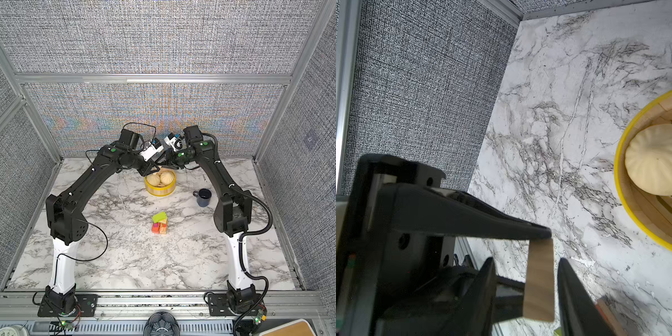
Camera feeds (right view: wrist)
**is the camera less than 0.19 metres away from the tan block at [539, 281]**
yes

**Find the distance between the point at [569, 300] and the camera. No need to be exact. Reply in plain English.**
The depth is 0.07 metres.

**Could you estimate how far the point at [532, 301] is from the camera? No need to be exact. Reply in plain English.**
About 0.08 metres.

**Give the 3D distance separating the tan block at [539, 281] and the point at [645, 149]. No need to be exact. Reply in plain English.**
Approximately 0.18 metres.

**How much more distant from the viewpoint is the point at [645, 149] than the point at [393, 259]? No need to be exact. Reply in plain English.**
Depth difference is 0.09 metres.

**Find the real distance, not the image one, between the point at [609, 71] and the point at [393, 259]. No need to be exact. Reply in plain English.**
Around 0.37 metres, point to point.

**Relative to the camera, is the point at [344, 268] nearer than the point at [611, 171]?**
yes

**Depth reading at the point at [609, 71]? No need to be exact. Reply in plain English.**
Its depth is about 0.30 metres.

